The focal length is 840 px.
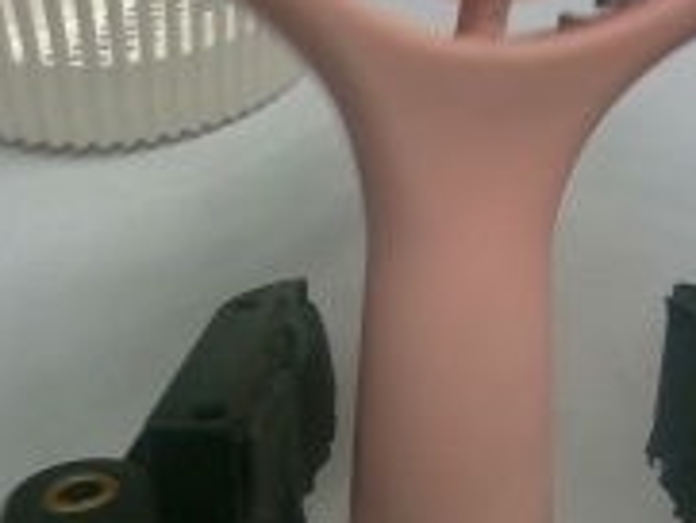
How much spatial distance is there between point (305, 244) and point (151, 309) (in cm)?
4.9

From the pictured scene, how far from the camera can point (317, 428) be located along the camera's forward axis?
0.094 m

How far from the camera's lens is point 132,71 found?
0.830ft

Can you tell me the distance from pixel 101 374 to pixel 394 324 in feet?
0.451

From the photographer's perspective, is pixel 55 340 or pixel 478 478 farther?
pixel 55 340

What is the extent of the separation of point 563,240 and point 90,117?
14.8cm

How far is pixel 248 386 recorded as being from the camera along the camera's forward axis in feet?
0.252

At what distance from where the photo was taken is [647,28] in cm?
7.9

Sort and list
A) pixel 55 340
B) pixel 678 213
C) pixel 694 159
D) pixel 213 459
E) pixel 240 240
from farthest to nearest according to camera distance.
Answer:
pixel 694 159 > pixel 678 213 > pixel 240 240 > pixel 55 340 > pixel 213 459

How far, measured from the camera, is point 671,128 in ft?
1.025

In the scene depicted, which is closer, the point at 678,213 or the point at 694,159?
the point at 678,213

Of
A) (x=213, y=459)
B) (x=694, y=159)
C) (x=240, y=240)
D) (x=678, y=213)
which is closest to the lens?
(x=213, y=459)

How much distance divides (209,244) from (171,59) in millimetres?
58

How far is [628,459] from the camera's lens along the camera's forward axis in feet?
0.629

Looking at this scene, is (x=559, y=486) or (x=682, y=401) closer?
(x=682, y=401)

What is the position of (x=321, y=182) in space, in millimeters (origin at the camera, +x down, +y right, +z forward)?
(-25, -8, 269)

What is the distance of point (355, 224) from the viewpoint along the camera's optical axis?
0.253 meters

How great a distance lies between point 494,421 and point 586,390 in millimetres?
138

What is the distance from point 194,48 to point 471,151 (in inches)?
7.68

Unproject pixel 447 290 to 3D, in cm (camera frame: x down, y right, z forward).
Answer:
(0.3, 1.0, 8.1)

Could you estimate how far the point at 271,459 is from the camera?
0.077 metres

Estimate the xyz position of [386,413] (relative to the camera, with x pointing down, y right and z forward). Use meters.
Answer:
(0.015, 0.004, 0.082)

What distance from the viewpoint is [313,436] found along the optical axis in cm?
9.3
